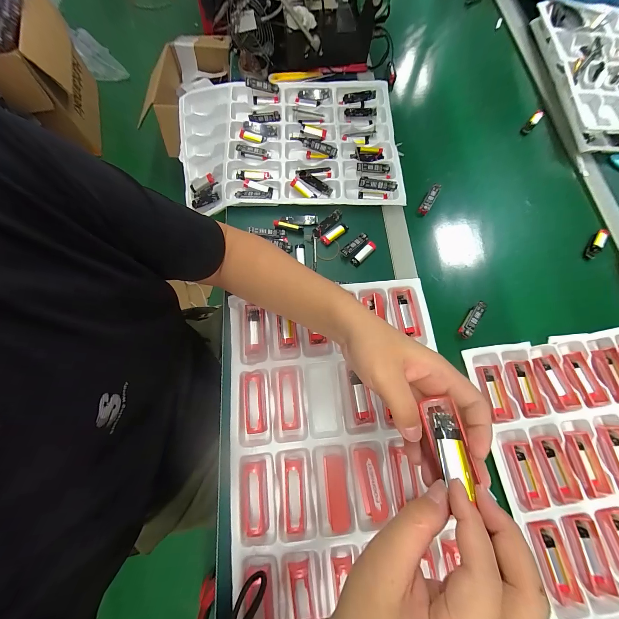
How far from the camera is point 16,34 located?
1.267m

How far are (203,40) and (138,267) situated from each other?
5.419ft

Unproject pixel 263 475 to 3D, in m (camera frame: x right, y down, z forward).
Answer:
(-0.062, 0.225, 0.356)

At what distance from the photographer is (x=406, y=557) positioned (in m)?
0.160

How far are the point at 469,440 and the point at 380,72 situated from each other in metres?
0.812

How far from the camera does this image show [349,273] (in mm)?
472

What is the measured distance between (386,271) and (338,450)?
310mm

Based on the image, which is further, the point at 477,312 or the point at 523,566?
the point at 477,312

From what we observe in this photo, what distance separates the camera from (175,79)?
1.276 metres

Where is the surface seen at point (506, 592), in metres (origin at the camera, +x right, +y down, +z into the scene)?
(0.105, 0.151, 0.141)

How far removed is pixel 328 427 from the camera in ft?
1.248

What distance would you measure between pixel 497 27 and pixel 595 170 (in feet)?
1.822

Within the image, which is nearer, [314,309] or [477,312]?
[314,309]

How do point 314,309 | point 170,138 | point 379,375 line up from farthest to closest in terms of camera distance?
1. point 170,138
2. point 314,309
3. point 379,375

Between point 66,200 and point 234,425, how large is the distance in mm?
306

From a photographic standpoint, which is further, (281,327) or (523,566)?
(281,327)

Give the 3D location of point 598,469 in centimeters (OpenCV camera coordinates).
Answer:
(41.2, 22.8, 37.5)

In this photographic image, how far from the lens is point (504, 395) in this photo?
401mm

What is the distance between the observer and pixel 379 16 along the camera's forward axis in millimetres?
586

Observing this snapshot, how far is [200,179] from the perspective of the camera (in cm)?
55.7

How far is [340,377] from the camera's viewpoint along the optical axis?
392mm

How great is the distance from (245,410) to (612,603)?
1.715 feet

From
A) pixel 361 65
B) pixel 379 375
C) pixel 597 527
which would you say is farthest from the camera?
pixel 361 65
